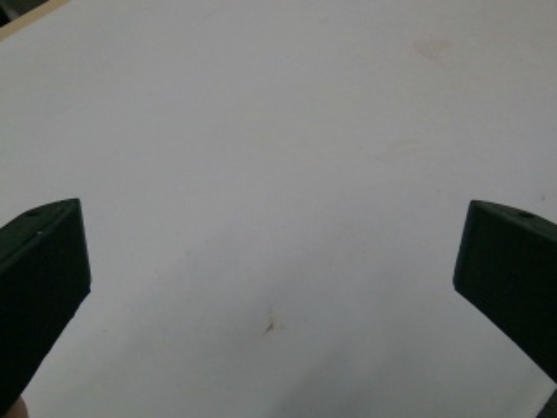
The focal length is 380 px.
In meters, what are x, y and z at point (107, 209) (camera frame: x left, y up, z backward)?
(0.097, -0.001, -0.204)

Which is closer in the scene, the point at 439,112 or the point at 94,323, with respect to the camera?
the point at 94,323

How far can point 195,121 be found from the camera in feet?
0.776

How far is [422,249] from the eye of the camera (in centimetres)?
17.0

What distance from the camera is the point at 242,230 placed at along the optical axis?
0.186 meters

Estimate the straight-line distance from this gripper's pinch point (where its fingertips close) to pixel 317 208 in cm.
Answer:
7.9

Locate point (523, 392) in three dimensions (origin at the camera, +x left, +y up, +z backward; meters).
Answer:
(-0.083, -0.063, -0.137)

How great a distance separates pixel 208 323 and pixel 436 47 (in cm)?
21.5

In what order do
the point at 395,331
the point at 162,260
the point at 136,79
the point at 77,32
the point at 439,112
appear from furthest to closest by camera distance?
the point at 77,32 → the point at 136,79 → the point at 439,112 → the point at 162,260 → the point at 395,331

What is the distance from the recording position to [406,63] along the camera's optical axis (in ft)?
0.789

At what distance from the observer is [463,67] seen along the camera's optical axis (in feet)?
0.762

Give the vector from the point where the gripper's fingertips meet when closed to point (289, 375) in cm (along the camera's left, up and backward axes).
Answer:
(-0.5, -6.2, -3.5)

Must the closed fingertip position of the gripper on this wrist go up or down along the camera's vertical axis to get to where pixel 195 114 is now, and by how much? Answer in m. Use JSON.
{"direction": "up", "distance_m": 0.063}

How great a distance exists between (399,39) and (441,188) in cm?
12.3

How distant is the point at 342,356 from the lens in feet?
0.489

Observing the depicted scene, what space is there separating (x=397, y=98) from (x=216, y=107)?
110mm

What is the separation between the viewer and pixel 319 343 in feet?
0.500

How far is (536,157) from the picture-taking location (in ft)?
0.623

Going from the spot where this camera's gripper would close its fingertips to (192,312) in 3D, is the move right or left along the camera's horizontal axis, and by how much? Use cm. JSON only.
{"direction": "left", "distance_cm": 3.8}

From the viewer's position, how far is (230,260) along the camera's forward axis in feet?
0.584

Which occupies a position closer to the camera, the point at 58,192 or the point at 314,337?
the point at 314,337

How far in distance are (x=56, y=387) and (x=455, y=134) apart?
0.736ft

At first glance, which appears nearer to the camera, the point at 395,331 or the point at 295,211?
the point at 395,331

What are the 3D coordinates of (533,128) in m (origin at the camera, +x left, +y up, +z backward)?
(-0.127, 0.040, -0.200)

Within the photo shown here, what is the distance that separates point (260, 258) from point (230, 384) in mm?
55

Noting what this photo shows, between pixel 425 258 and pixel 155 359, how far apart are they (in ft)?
0.402

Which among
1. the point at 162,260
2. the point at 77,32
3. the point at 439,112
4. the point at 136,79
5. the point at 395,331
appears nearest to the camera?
the point at 395,331
